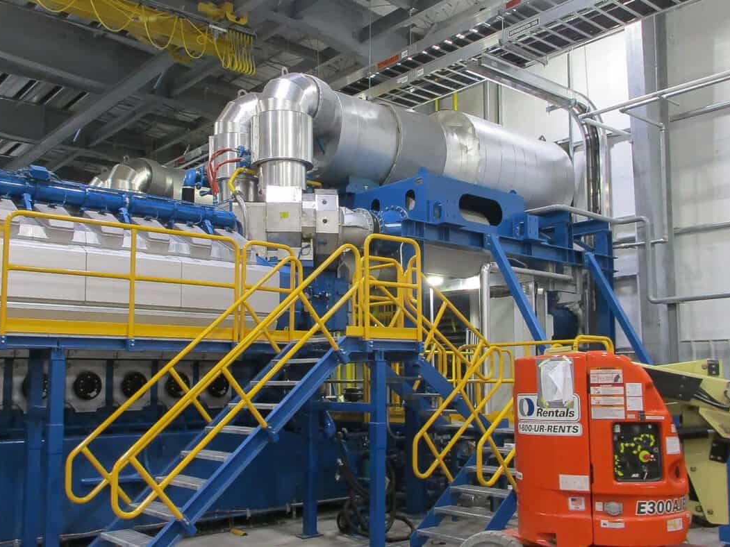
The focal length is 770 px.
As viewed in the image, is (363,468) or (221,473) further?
(363,468)

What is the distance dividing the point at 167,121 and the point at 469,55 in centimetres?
922

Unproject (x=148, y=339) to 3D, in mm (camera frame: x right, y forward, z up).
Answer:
(-2099, 7396, -636)

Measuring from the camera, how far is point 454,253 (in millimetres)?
10947

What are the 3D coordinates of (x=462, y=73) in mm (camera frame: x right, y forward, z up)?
(1559, 12315, 3194)

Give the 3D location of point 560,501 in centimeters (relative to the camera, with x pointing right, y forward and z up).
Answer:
(132, 527, -155)

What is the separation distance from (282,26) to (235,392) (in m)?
6.70

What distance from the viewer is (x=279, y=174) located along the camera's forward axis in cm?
957

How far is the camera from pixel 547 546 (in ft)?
17.5

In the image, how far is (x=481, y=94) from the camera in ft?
51.4

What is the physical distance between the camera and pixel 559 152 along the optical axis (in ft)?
42.9

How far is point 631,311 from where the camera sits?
12976mm

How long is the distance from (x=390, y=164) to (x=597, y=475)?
6605 millimetres

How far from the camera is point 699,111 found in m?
12.2

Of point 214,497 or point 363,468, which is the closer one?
point 214,497

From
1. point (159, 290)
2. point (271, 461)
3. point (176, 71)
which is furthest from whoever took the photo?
point (176, 71)

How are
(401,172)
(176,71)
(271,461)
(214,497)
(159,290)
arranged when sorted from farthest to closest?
1. (176,71)
2. (401,172)
3. (271,461)
4. (159,290)
5. (214,497)

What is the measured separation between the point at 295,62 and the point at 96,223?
9587mm

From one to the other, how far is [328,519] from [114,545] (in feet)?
12.2

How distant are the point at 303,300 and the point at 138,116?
10.6 meters

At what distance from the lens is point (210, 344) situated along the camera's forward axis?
25.6ft

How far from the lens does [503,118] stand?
1522cm

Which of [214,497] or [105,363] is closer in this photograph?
[214,497]
